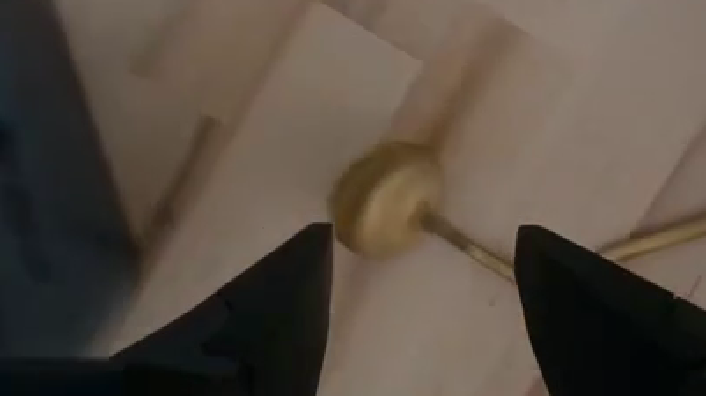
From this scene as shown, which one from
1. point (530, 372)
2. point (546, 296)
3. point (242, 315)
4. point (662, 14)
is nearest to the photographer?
point (242, 315)

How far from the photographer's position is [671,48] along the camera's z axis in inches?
7.15

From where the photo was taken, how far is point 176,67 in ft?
0.605

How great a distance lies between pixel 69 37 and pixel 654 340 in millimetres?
185

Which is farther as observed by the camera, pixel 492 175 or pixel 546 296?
pixel 492 175

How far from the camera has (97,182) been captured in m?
0.186

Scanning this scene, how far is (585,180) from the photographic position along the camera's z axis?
0.192 metres

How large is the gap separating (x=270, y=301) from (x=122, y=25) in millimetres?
143

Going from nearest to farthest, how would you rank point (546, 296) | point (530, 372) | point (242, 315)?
point (242, 315) → point (546, 296) → point (530, 372)

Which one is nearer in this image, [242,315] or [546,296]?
[242,315]

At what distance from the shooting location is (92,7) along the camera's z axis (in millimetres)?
180

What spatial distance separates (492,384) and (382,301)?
0.051 m

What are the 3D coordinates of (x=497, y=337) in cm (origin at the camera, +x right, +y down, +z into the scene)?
(5.2, 4.9, 20.4)

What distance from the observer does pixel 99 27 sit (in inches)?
7.16

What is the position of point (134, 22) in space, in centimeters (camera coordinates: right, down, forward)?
(-7.0, -5.6, 18.1)

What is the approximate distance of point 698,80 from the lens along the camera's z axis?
18.4 cm

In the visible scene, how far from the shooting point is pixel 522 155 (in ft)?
0.624

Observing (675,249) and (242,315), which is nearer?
(242,315)

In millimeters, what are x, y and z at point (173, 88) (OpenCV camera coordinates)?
(-58, -36, 186)

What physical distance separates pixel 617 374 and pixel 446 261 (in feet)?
0.416

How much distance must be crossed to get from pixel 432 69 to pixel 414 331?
9.1cm

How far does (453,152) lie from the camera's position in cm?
19.0

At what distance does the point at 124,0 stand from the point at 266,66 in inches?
1.93
